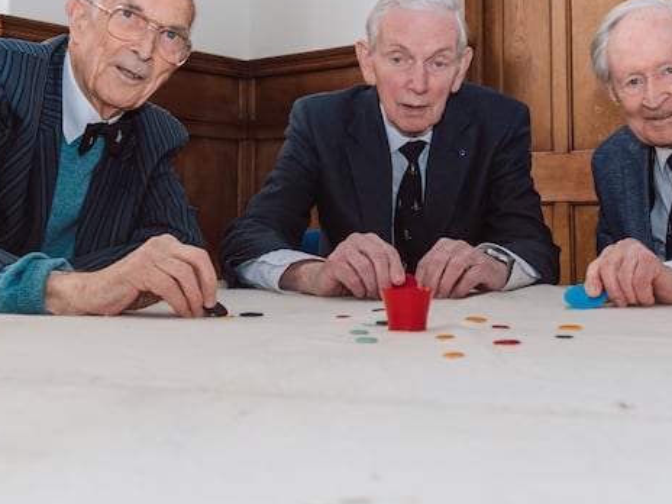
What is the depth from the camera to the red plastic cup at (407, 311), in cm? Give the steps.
Edge pixels: (382, 300), (431, 300)
Real size parallel to the image plane: about 6.6 cm
Size in pixels = 431 - 382 = 49 px
Focal length: about 910 px
Distance = focal length * real size / size in pixels = 910 * 6.6 / 49 = 122.6 cm
